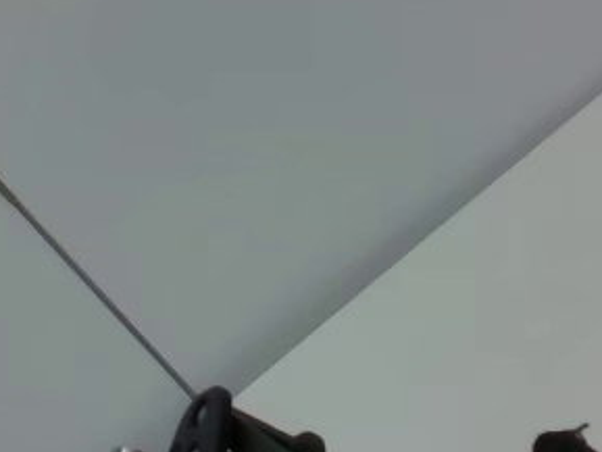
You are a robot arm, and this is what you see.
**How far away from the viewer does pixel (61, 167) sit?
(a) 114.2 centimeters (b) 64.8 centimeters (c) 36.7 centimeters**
(b)

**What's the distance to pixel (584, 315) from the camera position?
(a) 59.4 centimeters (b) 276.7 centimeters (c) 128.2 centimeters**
(a)

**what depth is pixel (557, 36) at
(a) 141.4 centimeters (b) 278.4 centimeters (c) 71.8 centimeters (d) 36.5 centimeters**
(c)

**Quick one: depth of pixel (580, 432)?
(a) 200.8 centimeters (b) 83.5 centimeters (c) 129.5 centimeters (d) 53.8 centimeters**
(d)

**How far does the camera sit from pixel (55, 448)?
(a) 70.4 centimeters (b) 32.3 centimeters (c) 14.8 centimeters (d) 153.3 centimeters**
(a)

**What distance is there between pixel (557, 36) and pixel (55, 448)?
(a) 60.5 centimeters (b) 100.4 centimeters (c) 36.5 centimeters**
(c)

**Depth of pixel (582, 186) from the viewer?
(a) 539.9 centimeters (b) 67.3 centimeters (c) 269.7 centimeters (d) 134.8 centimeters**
(b)

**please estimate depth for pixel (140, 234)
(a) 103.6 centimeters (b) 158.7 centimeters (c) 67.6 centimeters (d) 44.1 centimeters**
(c)

